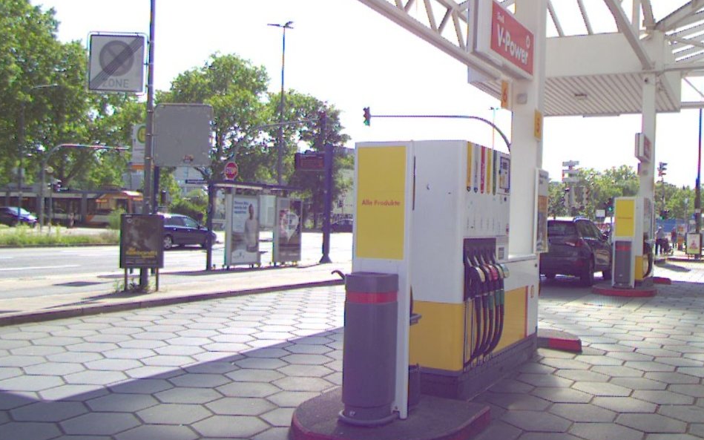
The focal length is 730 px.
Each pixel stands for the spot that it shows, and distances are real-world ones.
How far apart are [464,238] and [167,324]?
4736 mm

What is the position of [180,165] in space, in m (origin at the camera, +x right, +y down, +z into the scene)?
(-3.06, -0.95, 13.18)

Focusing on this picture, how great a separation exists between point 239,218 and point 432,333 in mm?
15298

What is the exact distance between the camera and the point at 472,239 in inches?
229

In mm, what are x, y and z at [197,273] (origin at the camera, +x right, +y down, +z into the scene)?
(-3630, 1216, 17404)

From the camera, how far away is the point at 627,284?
46.9 ft

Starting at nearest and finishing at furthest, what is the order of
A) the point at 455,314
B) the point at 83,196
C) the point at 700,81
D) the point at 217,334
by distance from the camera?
1. the point at 455,314
2. the point at 217,334
3. the point at 700,81
4. the point at 83,196

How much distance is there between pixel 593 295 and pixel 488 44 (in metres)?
8.06

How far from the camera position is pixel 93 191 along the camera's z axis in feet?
223

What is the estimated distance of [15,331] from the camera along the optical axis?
8.34 meters

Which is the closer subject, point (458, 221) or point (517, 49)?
point (458, 221)

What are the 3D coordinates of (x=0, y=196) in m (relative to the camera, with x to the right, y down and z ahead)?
(-34.62, -2.28, 73.46)

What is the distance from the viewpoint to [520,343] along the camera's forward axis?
7.69 meters

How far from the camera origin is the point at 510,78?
7.76 meters

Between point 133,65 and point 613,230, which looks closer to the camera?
point 133,65

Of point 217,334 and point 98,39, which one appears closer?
point 217,334

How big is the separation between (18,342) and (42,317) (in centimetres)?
141

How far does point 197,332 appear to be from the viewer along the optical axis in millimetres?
8564

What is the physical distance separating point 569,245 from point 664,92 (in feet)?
23.5

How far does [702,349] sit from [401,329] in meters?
5.05

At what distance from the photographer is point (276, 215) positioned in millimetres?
21950

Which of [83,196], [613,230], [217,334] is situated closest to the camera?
[217,334]

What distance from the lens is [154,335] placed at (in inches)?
327
